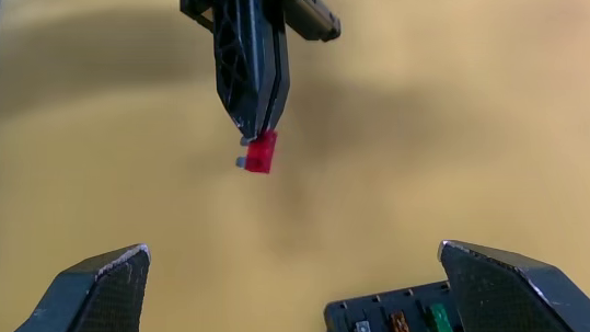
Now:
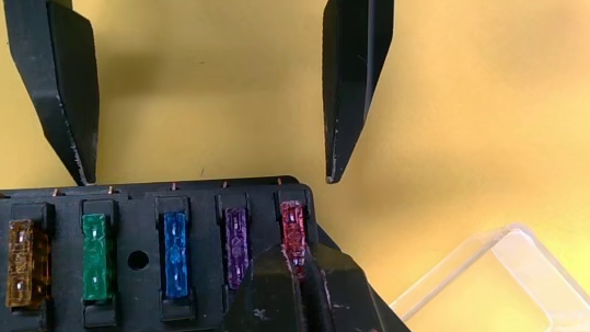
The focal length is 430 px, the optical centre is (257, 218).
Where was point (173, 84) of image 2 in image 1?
[402, 218]
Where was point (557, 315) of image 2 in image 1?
out of view
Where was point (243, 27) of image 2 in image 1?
[431, 175]
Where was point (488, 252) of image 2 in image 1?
out of view
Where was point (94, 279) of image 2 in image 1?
out of view
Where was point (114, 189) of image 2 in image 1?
[422, 288]
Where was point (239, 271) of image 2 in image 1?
hidden
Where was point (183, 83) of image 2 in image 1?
[407, 217]
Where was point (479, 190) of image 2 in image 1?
out of view
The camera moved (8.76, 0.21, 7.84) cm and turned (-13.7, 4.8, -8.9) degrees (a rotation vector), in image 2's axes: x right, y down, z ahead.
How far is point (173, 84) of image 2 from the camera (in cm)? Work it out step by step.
In image 1: (402, 218)
Lens distortion: small
Corrected for the turn = (402, 218) rotated by (13.7, -4.8, 8.9) degrees = (372, 135)
Shift in x = 372 − 173 = 199 px
Pixels from centre = 372 − 257 = 115 px
Depth = (focal length × move right − pixels from centre × move ahead) / shift = (430 × 8.76 − 115 × 7.84) / 199 = (3766.8 − 901.6) / 199 = 2865.2 / 199 = 14.4 cm
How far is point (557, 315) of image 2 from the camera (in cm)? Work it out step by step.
In image 1: out of view, so can't triangulate
Depth ≈ 13.4 cm
